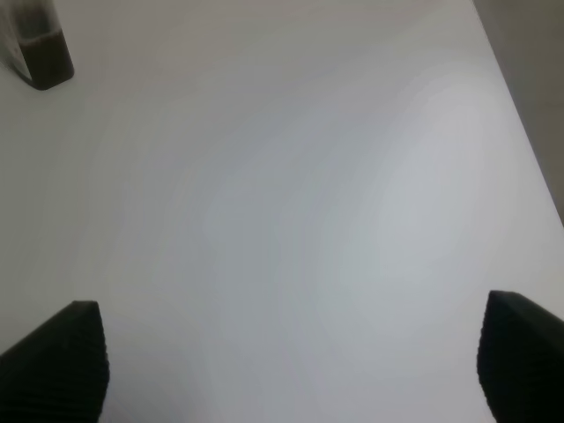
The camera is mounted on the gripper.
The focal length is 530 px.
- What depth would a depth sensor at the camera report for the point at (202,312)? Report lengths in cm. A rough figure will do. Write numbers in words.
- Thirty-five centimetres.
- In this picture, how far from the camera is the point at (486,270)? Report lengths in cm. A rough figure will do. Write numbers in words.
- Thirty-nine centimetres.
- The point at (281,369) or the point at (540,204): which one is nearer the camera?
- The point at (281,369).
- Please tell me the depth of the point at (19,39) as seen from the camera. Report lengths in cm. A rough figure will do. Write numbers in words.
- Forty centimetres.
